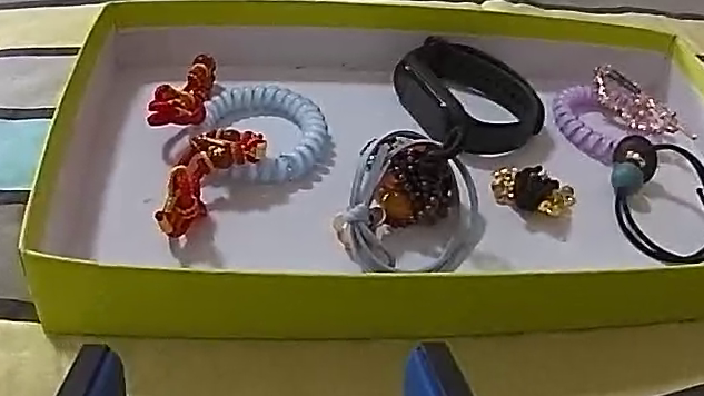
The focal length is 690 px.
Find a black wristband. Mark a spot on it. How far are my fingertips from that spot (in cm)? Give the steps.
Where the fingertips would meet: pixel (268, 360), depth ≈ 13.1 cm
Black wristband: pixel (440, 63), depth ≈ 29.6 cm
Forward = object depth − fingertip depth = 29.6 − 13.1 = 16.5 cm
Right of the fingertips ≈ 7.7 cm
Down from the fingertips ≈ -8.7 cm
Total distance = √(forward² + right² + down²) = √(16.5² + 7.7² + (-8.7)²) = 20.2 cm
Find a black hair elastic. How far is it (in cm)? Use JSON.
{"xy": [632, 164], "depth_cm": 24.4}
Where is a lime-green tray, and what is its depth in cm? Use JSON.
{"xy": [82, 295], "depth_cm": 18.1}
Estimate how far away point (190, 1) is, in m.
0.285
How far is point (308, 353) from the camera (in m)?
0.195
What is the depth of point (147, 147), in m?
0.259
